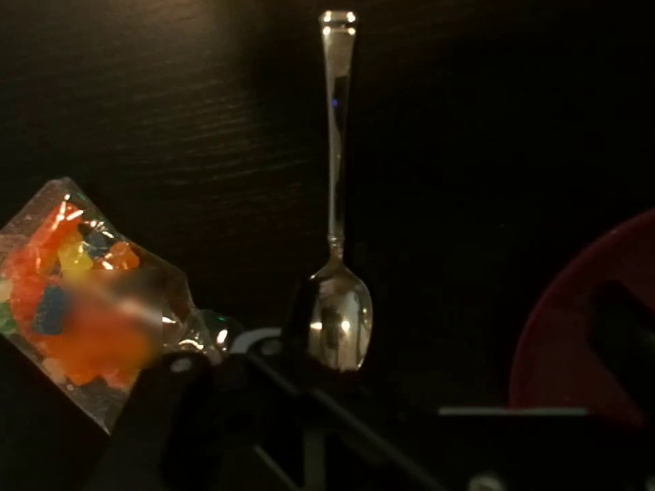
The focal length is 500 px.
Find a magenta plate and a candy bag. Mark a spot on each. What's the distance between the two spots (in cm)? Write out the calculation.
Magenta plate: pixel (552, 327), depth ≈ 23.0 cm
Candy bag: pixel (76, 307), depth ≈ 22.5 cm
Gap in the image plane ≈ 21.6 cm
Depth gap = 23.0 − 22.5 = 0.5 cm
Straight-line distance = √(gap in the image plane² + depth gap²) = √(21.6² + 0.5²) = 21.6 cm
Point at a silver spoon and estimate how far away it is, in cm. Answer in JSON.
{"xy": [336, 157], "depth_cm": 21.5}
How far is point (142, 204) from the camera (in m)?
0.224
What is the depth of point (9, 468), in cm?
27.7
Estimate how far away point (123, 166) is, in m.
0.219
